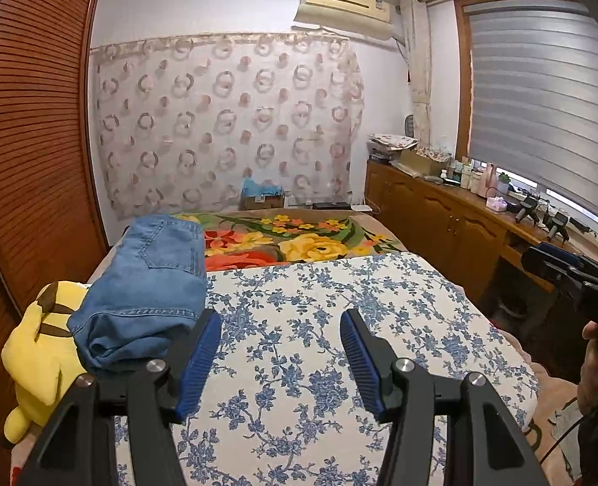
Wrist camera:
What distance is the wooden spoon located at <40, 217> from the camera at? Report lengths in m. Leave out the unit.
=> no wooden spoon in this image
How far does the spot at pixel <474, 173> lie from the point of view of this shot? Report lengths in m. Leave out the unit.
=> 1.45
What is the distance between the spot at pixel <207, 173> and the wooden cabinet located at <458, 230>, measured point to point? Report lengths in m. Leave out the unit.
=> 1.84
How far does the spot at pixel <231, 197> lie from the point of view of this shot? Report lengths in m. Leave out the unit.
=> 2.07
Which is closest to the camera between the blue denim pants located at <149, 289> and the spot at pixel <199, 187>?
=> blue denim pants located at <149, 289>
Are the camera and the blue-flowered white cloth located at <326, 348> less than 0.51 m apart?
=> yes
Which is farther out, the spot at pixel <360, 101> or the bright floral blanket located at <305, 242>?
=> spot at pixel <360, 101>
